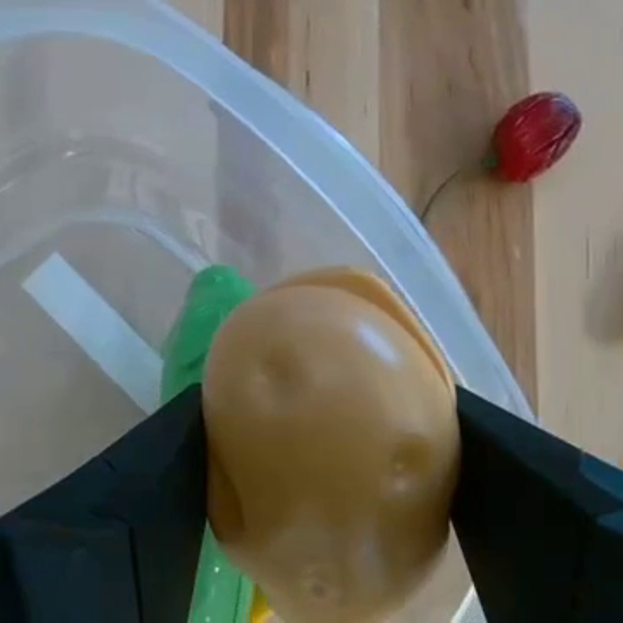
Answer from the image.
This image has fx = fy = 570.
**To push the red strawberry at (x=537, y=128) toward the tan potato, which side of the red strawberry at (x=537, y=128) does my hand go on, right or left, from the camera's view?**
right

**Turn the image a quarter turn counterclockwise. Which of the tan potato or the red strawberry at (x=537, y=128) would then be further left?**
the red strawberry

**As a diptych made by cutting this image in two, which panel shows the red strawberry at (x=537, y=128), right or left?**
right

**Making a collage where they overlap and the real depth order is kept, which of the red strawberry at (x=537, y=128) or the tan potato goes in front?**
the tan potato

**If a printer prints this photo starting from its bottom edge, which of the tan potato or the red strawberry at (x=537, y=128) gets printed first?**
the tan potato

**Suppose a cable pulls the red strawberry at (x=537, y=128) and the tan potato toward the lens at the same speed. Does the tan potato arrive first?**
yes

